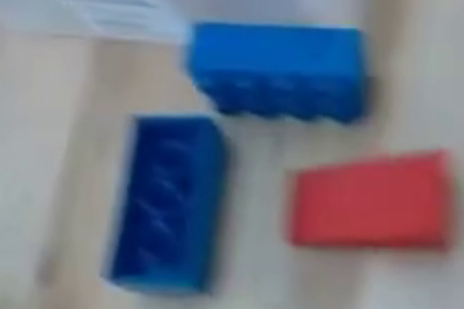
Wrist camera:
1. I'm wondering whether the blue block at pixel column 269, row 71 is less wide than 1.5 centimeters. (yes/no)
No.
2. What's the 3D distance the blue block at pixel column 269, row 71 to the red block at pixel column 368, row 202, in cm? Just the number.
5.8
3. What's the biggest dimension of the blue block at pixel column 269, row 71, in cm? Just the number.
6.6
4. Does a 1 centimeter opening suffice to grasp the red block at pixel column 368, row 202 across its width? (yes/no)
No.
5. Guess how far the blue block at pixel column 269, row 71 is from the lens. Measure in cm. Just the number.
23.2
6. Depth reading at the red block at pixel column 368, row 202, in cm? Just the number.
23.1
